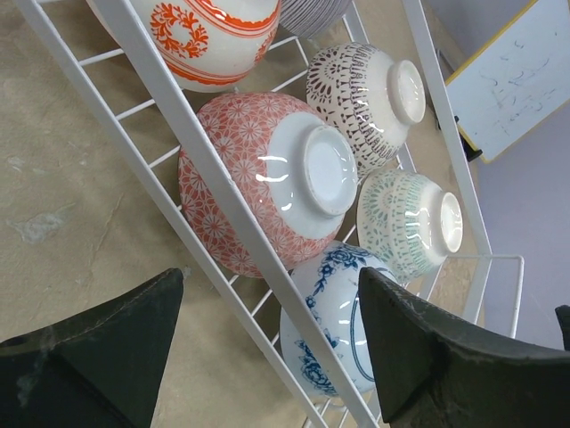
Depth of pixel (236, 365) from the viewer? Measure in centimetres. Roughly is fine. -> 25cm
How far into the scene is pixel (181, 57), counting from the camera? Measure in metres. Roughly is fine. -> 0.17m
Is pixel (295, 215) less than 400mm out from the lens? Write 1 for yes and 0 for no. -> 1
